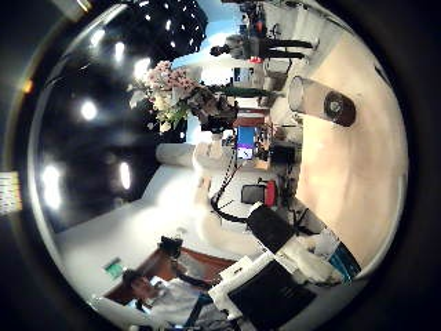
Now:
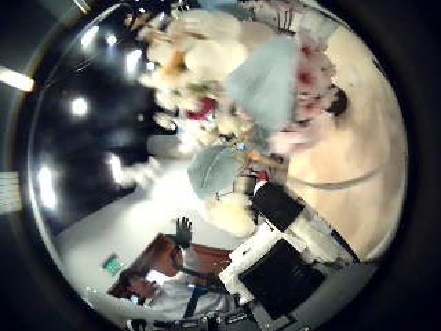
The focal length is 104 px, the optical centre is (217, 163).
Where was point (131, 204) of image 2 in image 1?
[137, 210]
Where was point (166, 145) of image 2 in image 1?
[175, 153]
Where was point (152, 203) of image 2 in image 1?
[158, 209]
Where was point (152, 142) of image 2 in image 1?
[161, 150]
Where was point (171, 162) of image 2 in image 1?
[180, 170]
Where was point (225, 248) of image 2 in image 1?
[228, 258]
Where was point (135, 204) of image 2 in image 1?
[142, 210]
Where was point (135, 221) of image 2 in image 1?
[141, 226]
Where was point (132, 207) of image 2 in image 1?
[139, 212]
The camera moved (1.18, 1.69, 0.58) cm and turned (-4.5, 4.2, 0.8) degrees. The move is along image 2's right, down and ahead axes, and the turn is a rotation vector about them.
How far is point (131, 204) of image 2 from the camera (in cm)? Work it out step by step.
In image 1: (137, 210)
Lens distortion: too large to triangulate
Depth ≈ 189.1 cm
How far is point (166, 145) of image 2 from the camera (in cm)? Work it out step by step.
In image 1: (175, 153)
Lens distortion: small
Without the rotation = (175, 153) rotated by (4.5, -4.2, -0.8) degrees = (165, 145)
Parallax in x = 165 - 166 = -1 px, too small to triangulate
Depth ≈ 275.7 cm
